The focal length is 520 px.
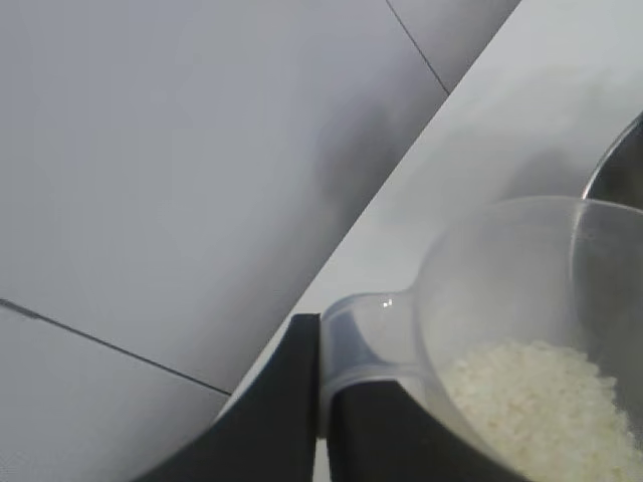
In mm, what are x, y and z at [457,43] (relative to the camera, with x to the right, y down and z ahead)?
(144, -206, 581)

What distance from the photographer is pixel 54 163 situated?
389mm

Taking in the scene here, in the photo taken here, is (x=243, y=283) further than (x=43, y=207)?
Yes

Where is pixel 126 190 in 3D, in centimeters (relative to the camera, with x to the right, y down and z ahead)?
(-16.5, -3.1, 42.4)

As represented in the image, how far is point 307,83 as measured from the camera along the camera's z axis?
1.613 feet

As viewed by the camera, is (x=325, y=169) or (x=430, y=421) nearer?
(x=430, y=421)

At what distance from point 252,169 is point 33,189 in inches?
7.05

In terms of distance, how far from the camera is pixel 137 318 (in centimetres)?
46.3

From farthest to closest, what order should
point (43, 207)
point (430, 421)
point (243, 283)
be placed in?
point (243, 283) > point (43, 207) > point (430, 421)

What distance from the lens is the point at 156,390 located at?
0.495 meters

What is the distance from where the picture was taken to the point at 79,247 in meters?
0.416

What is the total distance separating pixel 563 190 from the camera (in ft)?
1.158

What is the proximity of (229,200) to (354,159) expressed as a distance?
0.146 metres

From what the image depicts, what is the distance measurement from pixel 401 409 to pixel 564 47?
431 mm

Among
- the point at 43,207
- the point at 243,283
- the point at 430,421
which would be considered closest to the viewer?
the point at 430,421

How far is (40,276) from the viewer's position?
1.331 feet

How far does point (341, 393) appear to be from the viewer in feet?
0.279

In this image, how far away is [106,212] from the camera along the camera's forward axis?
1.381ft

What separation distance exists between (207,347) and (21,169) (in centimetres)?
23.6

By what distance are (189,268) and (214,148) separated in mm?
113

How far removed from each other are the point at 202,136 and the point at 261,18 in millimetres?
113

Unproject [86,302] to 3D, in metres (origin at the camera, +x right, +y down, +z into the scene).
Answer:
(-0.200, 0.062, 0.433)

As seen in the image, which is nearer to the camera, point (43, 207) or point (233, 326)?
point (43, 207)
